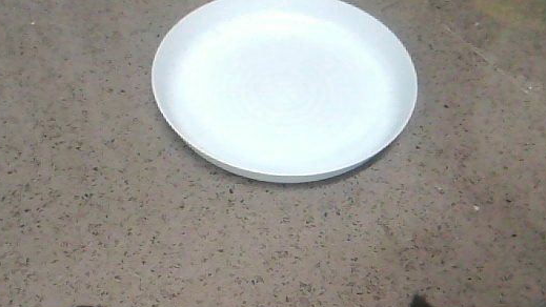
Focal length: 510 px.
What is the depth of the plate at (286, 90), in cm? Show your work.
True size ≈ 17.9 cm
Edge pixels: (154, 90), (416, 90)
Size in the image = 416 - 154 = 262 px
Distance = focal length × true size / size in the image = 510 × 17.9 / 262 = 34.8 cm
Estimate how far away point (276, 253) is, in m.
0.306
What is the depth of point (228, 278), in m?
0.296
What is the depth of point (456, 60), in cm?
40.1
